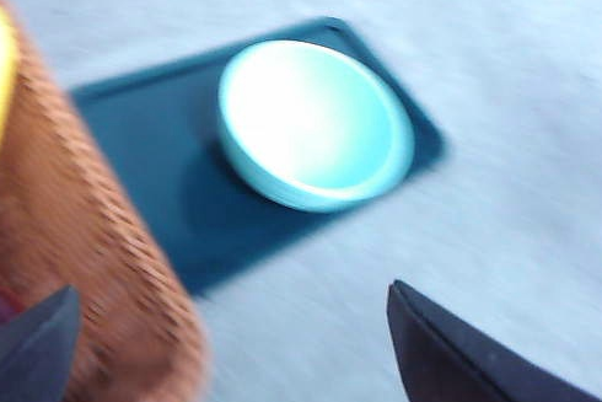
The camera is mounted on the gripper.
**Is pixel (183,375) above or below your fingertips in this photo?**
Below

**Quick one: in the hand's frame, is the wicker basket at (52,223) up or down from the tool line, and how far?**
62 millimetres down

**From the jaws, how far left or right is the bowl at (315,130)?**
57 millimetres right

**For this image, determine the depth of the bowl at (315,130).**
406 millimetres

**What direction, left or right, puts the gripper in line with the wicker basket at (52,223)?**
Left

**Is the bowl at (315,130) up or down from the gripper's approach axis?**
Down

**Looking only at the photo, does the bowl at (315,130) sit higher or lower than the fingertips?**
Higher

